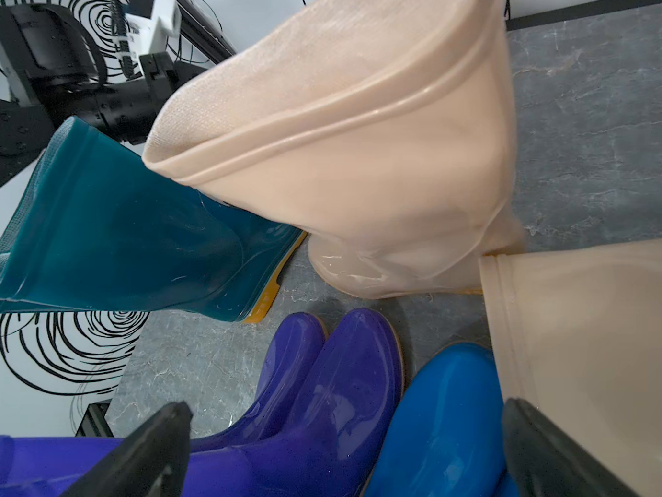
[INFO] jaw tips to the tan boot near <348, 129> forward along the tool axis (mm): 51
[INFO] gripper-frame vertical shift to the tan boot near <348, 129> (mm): 68 up
